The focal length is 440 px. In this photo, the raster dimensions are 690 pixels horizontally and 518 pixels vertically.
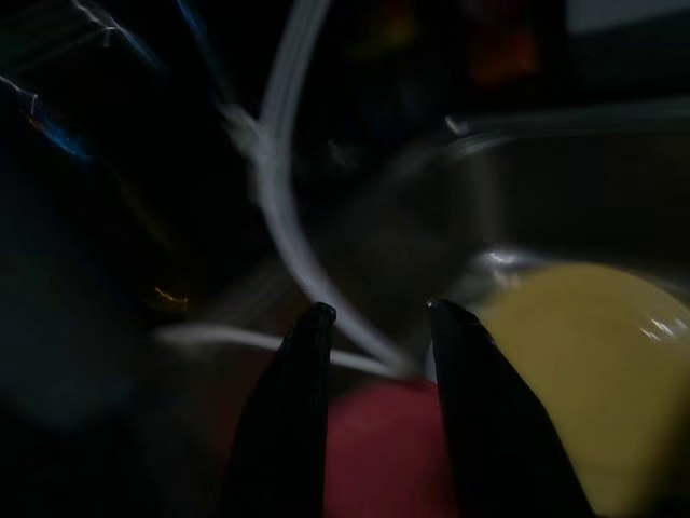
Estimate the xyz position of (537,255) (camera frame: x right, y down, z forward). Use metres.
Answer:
(0.245, -0.004, 0.571)

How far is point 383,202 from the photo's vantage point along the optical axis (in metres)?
0.50

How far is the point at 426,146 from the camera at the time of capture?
0.56 metres

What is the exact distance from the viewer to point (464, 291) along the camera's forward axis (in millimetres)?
574

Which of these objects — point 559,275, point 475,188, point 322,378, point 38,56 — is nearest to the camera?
point 322,378

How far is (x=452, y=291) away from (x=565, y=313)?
0.19m

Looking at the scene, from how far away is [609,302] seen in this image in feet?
1.27

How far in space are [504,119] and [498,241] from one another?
158 mm

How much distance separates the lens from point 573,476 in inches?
2.45

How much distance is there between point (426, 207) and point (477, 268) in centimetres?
12.0

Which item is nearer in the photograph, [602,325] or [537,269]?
[602,325]

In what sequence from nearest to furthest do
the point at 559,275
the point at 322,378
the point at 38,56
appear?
the point at 322,378, the point at 38,56, the point at 559,275

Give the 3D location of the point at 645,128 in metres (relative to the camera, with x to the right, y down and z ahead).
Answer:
(0.293, -0.127, 0.431)

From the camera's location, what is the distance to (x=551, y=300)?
407mm

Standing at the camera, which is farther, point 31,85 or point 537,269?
point 537,269

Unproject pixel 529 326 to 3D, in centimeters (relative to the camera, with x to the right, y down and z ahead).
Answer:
(16.7, 6.3, 40.4)

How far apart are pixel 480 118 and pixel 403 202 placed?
15.7 cm

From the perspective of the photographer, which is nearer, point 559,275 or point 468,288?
point 559,275

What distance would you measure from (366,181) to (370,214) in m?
0.04

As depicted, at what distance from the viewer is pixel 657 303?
1.201 ft

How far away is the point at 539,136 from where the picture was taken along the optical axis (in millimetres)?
500

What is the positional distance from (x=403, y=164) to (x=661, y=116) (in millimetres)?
262

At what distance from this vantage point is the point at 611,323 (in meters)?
0.38
